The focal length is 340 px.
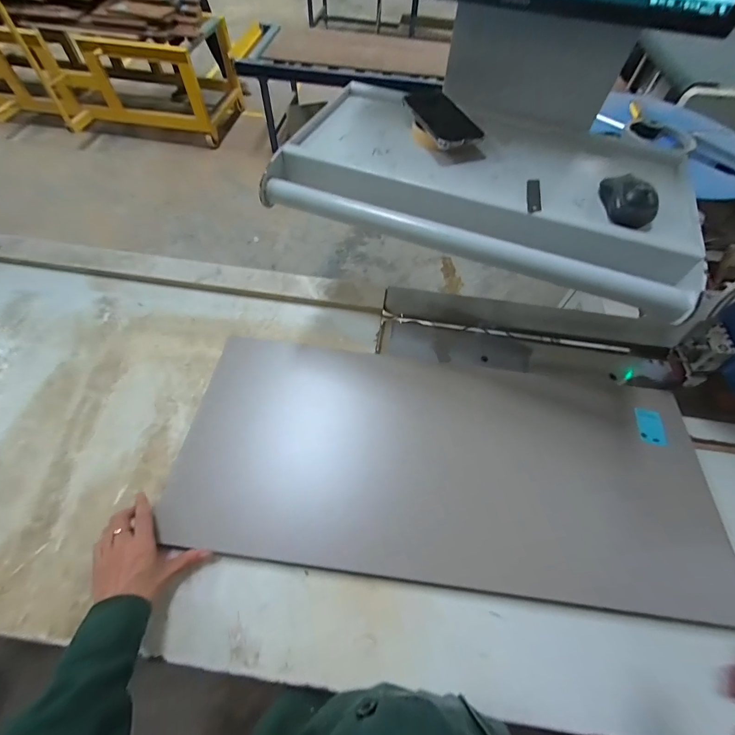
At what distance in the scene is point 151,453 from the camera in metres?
0.536

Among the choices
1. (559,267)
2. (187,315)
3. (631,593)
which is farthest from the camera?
(187,315)

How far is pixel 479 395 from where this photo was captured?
601mm

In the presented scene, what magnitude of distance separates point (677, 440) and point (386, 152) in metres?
0.647

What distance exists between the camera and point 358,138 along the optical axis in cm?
53.5

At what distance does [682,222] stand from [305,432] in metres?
0.622

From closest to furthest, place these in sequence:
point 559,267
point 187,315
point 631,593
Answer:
point 559,267, point 631,593, point 187,315

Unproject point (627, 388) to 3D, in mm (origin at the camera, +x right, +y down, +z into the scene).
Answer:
(468, 37, 613)

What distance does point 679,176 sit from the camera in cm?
51.1

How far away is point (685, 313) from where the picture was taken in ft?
1.277

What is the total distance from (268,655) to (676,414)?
0.715 meters

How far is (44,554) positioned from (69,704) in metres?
0.248

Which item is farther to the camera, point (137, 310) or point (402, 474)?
point (137, 310)

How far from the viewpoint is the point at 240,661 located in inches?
16.32

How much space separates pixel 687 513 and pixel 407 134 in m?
0.717

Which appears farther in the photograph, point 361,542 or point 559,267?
point 361,542

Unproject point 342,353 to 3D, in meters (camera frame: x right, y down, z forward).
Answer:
(-0.047, -0.027, 0.653)

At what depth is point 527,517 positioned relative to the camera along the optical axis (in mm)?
528

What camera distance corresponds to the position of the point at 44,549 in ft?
1.525

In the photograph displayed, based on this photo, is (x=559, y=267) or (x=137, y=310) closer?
(x=559, y=267)

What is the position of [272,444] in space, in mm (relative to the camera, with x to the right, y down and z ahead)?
(-163, 132, 592)

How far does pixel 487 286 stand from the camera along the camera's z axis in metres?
2.097

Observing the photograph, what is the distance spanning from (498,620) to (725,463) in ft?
1.578
